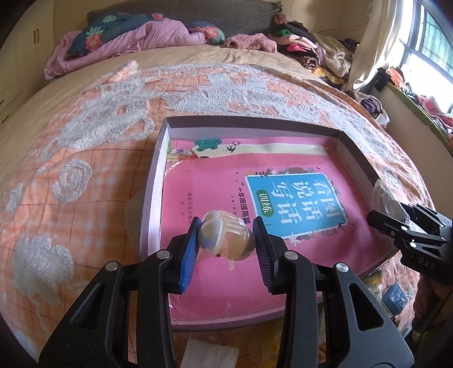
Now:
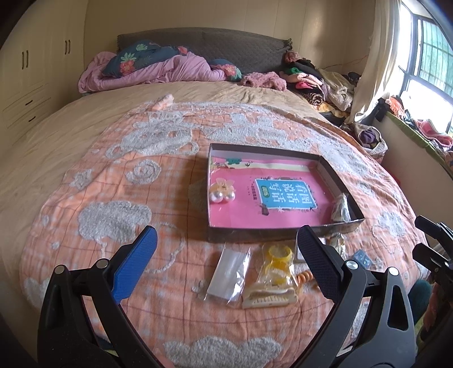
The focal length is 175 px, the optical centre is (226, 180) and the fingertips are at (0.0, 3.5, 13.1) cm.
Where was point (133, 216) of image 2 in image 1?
[53, 266]
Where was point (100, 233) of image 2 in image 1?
[29, 289]
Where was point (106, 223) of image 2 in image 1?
[30, 276]
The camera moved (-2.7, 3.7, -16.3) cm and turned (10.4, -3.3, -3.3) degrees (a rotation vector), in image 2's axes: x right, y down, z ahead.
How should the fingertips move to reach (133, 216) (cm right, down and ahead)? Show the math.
In image 1: (53, 266)
Lens distortion: too large to triangulate
Depth ≈ 25.1 cm
Right of the camera ≈ -15.0 cm
Down from the camera ≈ 5.7 cm
Offset = (right, down, depth) − fingertips = (-15.0, 5.7, 25.1) − (0.0, 3.5, 13.1) = (-15.0, 2.2, 12.0) cm
Would closing now pinch that exact spot? no
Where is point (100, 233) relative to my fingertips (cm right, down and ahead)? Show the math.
In image 1: (29, 289)
Lens distortion: too large to triangulate
Depth ≈ 21.7 cm
Right of the camera ≈ -20.1 cm
Down from the camera ≈ 8.4 cm
Offset = (right, down, depth) − fingertips = (-20.1, 8.4, 21.7) − (0.0, 3.5, 13.1) = (-20.1, 4.9, 8.6) cm
Would closing now pinch that exact spot? no
